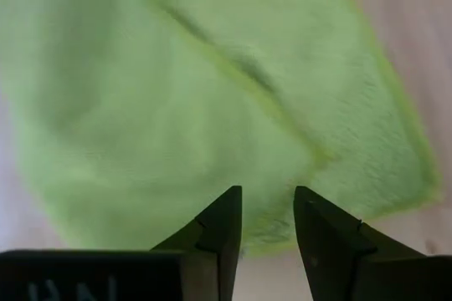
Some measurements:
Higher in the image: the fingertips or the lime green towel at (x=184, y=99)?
The lime green towel at (x=184, y=99)
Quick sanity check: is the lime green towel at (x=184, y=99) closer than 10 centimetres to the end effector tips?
Yes
